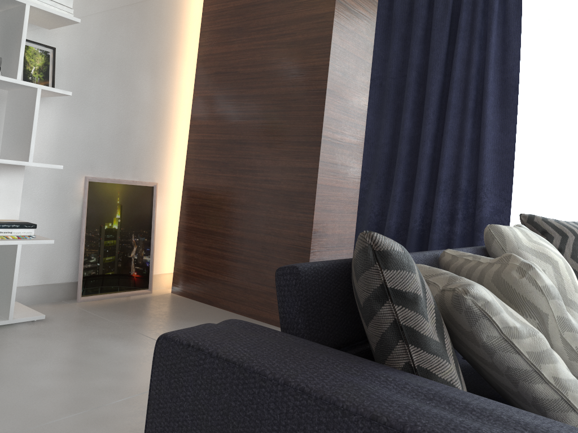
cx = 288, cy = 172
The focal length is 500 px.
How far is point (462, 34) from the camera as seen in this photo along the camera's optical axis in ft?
12.6

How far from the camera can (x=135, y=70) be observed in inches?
120

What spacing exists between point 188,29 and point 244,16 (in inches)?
20.1

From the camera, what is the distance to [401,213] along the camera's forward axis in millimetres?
4072

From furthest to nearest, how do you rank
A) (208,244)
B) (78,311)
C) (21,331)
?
(208,244)
(78,311)
(21,331)

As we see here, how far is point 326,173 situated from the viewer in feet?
8.77

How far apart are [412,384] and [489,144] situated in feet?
11.0

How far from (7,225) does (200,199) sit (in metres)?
1.14

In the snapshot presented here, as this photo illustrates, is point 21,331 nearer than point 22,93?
Yes

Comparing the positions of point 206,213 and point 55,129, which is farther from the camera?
point 206,213

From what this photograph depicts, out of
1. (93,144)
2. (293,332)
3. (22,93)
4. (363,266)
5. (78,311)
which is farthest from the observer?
(93,144)

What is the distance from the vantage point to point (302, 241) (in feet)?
8.63

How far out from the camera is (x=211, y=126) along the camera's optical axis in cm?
313

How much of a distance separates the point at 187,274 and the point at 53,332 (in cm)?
101

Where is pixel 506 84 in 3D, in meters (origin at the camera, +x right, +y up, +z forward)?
(1.60, 0.65, 3.66)

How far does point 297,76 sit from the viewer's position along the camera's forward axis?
275cm

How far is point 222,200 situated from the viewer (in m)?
3.01

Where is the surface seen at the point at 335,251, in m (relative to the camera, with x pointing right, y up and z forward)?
(0.26, -0.45, 2.79)

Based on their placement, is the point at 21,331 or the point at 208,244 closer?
the point at 21,331

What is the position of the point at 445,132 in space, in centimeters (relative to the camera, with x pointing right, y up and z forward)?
(121, 31, 385)

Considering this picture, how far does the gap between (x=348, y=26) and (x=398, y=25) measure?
1.61 m

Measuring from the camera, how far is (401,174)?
13.3 feet

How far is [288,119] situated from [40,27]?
1.37m
